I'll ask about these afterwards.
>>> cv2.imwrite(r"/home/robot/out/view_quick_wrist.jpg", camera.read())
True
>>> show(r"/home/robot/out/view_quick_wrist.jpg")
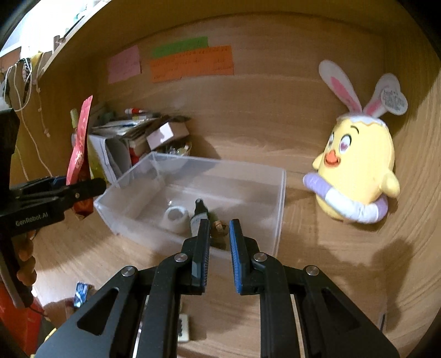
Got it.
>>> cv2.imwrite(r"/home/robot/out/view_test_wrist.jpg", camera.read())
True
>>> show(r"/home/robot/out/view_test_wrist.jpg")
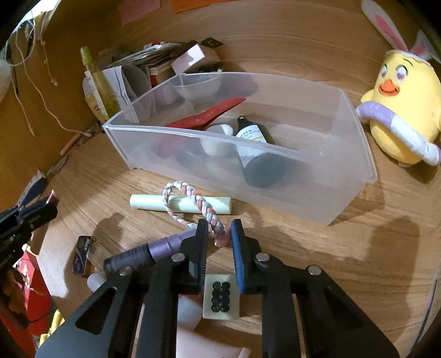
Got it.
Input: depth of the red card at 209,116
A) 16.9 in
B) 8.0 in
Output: B) 8.0 in
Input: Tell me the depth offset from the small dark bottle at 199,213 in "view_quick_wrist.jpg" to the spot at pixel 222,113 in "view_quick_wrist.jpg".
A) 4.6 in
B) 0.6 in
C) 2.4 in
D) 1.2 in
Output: A) 4.6 in
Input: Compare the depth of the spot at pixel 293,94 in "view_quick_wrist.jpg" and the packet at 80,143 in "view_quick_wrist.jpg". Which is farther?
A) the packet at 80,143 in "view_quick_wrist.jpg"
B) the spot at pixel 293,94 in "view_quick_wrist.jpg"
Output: B) the spot at pixel 293,94 in "view_quick_wrist.jpg"
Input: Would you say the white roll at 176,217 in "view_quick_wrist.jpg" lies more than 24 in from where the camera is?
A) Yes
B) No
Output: B) No
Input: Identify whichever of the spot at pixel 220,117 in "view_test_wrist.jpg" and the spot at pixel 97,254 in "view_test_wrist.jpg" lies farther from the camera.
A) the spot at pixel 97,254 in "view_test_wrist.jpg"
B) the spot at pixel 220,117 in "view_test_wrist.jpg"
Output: B) the spot at pixel 220,117 in "view_test_wrist.jpg"
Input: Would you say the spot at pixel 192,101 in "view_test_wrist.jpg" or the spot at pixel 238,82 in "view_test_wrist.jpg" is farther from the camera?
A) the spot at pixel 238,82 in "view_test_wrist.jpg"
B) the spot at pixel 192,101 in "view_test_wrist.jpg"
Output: B) the spot at pixel 192,101 in "view_test_wrist.jpg"
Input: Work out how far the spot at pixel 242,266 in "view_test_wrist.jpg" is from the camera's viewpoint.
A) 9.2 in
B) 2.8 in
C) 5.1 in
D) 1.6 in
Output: B) 2.8 in
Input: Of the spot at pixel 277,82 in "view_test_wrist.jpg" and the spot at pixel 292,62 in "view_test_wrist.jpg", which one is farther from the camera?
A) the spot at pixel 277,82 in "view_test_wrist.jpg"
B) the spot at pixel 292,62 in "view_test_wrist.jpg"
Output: B) the spot at pixel 292,62 in "view_test_wrist.jpg"
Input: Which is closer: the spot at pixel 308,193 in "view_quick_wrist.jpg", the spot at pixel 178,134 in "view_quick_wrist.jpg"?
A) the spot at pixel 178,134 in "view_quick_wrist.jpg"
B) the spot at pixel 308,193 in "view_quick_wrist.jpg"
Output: B) the spot at pixel 308,193 in "view_quick_wrist.jpg"
